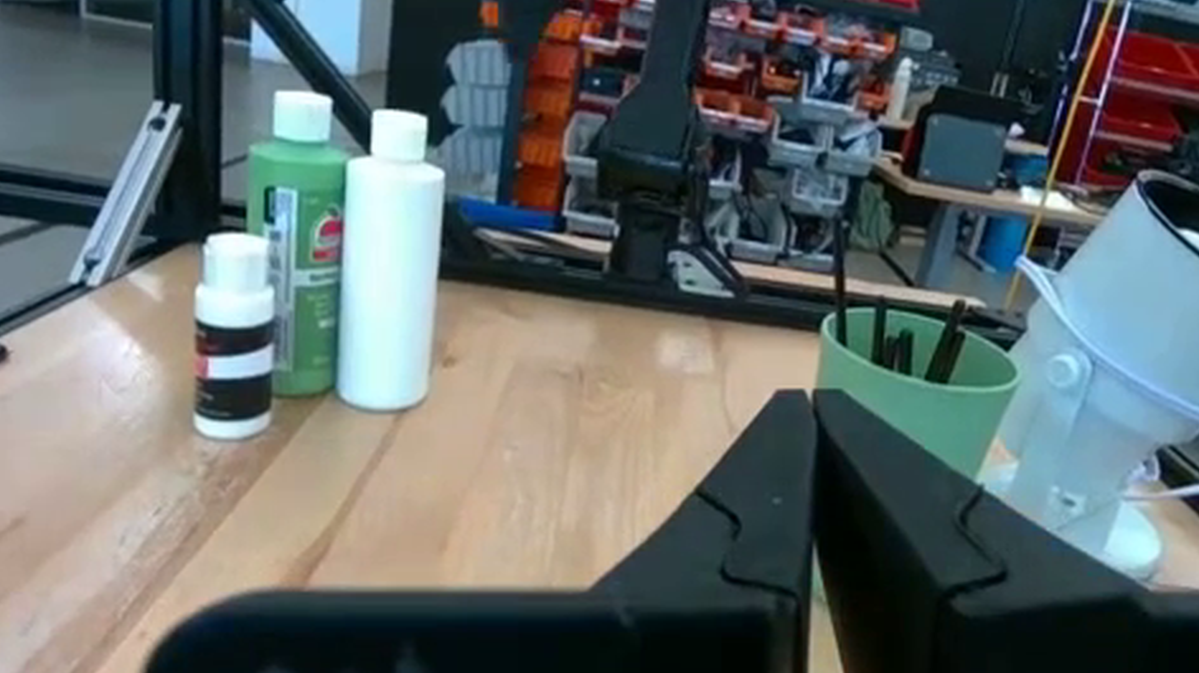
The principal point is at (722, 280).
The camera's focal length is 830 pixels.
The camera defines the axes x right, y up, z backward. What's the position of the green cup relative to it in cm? (8.5, -5.2, -32.3)
